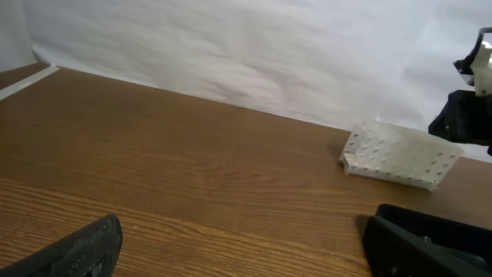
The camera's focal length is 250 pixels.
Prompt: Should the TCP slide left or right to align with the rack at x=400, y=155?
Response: right

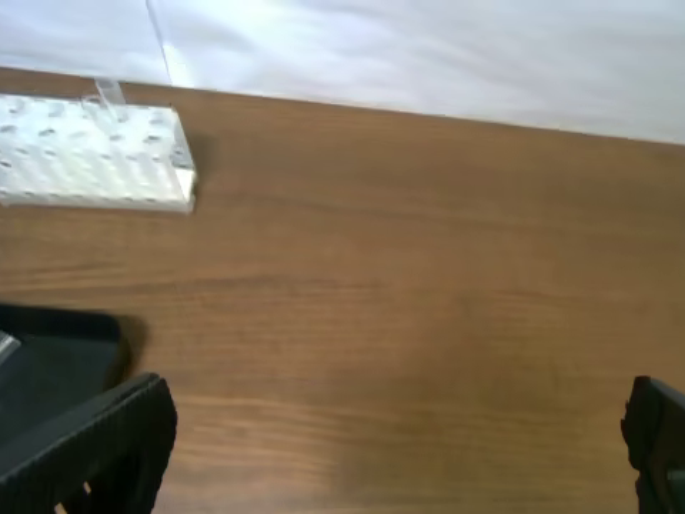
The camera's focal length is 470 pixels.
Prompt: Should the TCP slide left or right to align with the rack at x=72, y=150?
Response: left

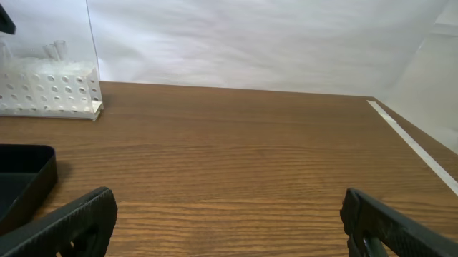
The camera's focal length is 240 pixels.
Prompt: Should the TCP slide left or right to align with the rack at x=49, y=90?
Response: left

